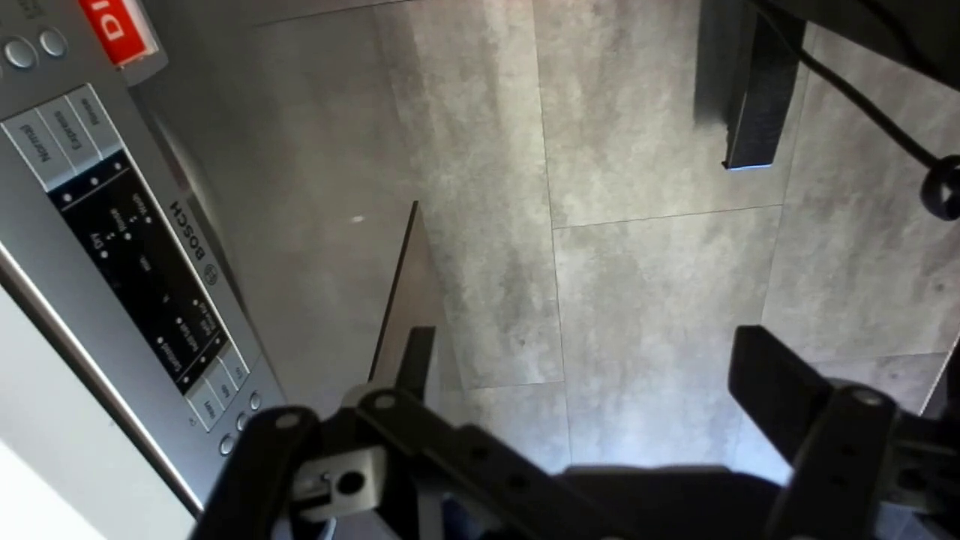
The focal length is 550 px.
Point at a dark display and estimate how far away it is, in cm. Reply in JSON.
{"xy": [105, 203], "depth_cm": 24.2}
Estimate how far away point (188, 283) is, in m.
0.288
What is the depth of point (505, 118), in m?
0.932
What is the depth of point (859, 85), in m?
0.904
